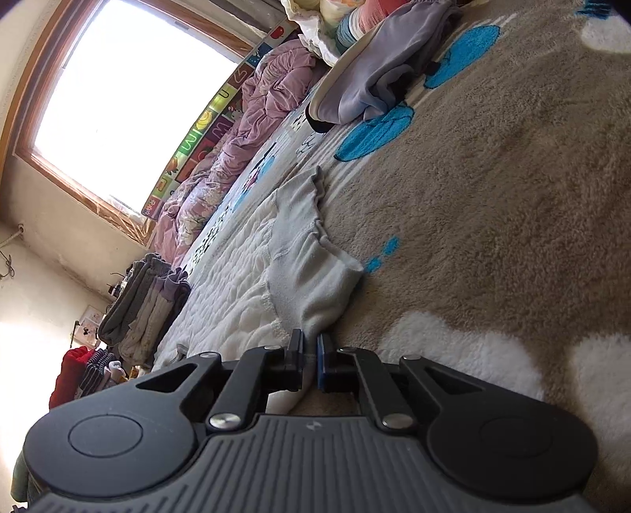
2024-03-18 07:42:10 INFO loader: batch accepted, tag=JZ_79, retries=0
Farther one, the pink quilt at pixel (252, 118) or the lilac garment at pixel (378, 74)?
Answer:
the pink quilt
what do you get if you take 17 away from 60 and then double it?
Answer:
you get 86, since 60 minus 17 is 43 and twice that is 86.
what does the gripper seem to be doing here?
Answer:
picking up or sorting clothes
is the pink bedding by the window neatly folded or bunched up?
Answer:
bunched up
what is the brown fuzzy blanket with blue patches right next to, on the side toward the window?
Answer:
a white quilted cover
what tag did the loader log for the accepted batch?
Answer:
the logged tag is JZ_79.
